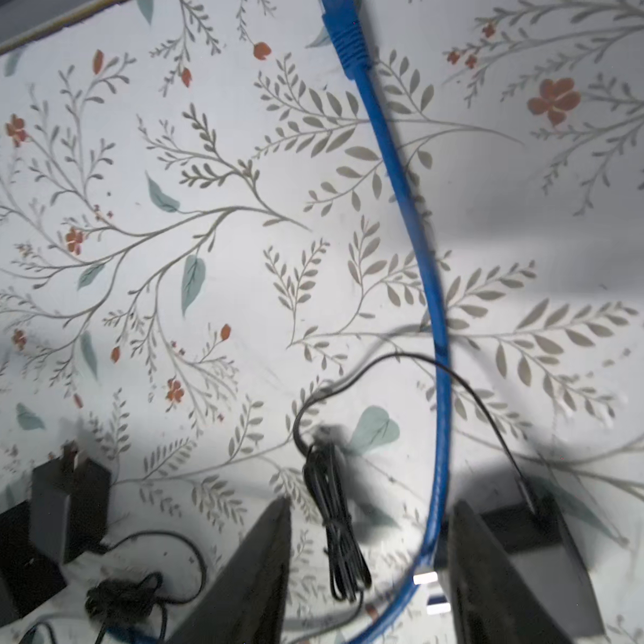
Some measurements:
Guess how far the blue plug at [346, 39] is from the lens. (Unit: mm) Just the number. Answer: 142
Report the horizontal and vertical correction that brings the gripper in line with the blue plug at [346, 39]. (Unit: mm) Just the number. Positive means left and up. Answer: +7, +114
